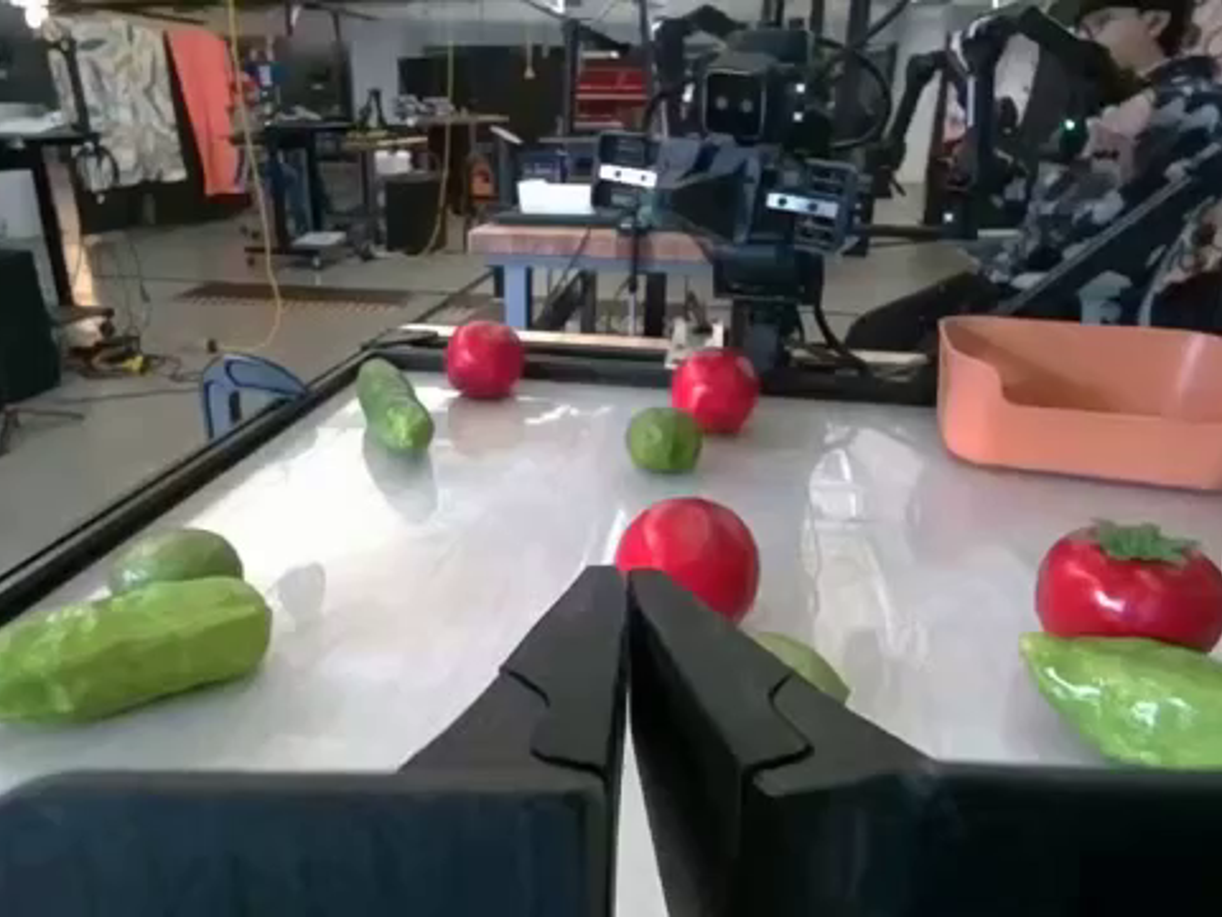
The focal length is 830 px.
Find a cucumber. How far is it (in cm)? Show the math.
Pixel: (82, 661)
Edges: (92, 602), (119, 711)
Apparent span = √((119 - 92)² + (711 - 602)²) = 112 px
Real span ≈ 4.5 cm
Depth = focal length × real span / apparent span = 830 × 4.5 / 112 = 33.3 cm
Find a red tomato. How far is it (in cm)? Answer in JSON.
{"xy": [1129, 584], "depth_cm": 33.3}
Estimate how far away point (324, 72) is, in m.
4.833
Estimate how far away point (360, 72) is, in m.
4.877
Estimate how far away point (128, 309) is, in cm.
402.0
